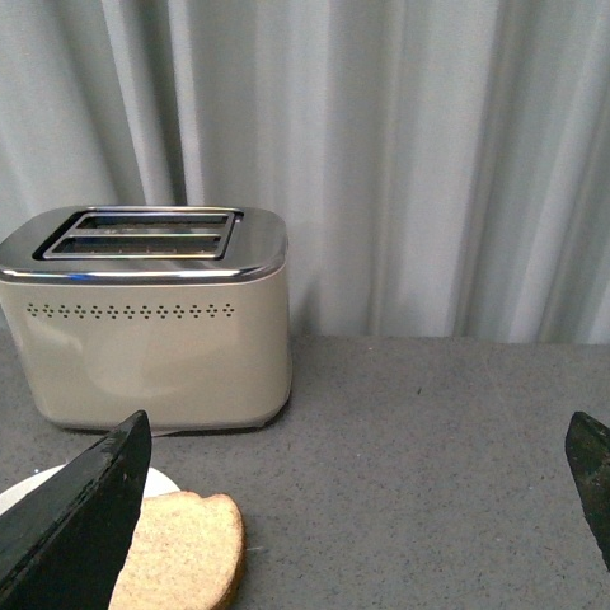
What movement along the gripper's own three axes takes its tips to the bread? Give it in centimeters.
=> left by 9.2 centimetres, down by 24.9 centimetres, forward by 14.1 centimetres
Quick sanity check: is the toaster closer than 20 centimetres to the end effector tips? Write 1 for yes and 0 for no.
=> 0
